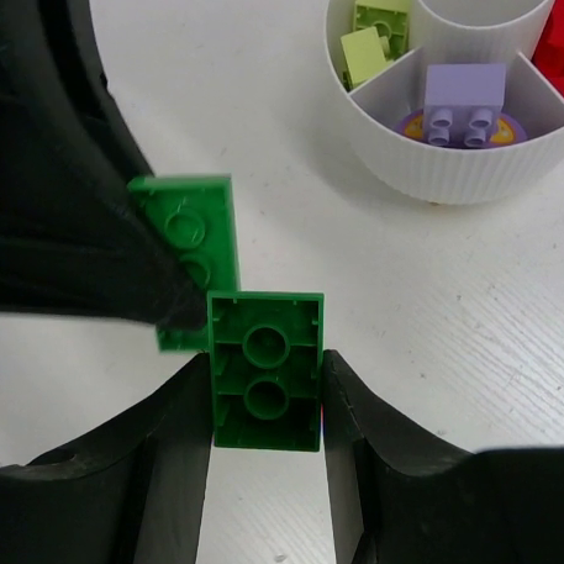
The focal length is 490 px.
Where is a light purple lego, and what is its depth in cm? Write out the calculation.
Location: (465, 93)
Edges: (465, 64), (465, 145)
Size in the image = 145 − 64 = 81 px
Physical size ≈ 3.4 cm
Distance from the camera = focal length × physical size / size in the image = 490 × 3.4 / 81 = 20.6 cm
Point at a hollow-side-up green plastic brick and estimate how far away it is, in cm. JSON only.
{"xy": [265, 333], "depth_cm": 13.8}
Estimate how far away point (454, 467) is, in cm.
4.0
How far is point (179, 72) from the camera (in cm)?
37.3
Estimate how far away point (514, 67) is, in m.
0.222
